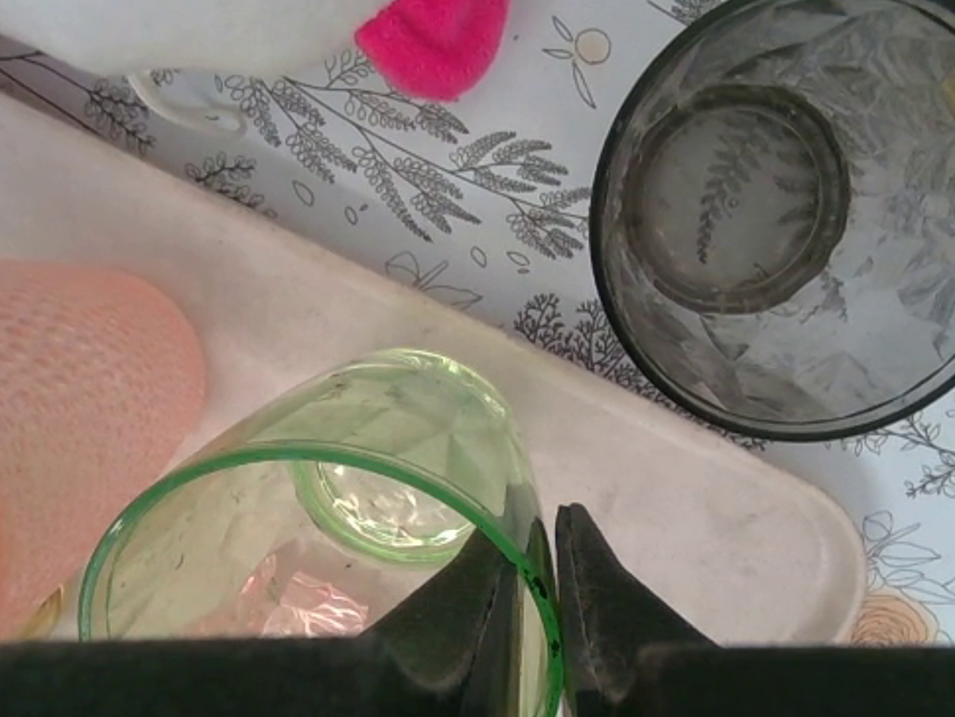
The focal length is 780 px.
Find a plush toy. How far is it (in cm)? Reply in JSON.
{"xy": [125, 10], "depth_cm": 12.6}
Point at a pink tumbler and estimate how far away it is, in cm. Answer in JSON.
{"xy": [60, 371], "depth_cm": 14.2}
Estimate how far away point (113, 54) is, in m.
0.13
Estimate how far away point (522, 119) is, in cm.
19.2
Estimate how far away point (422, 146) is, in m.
0.20
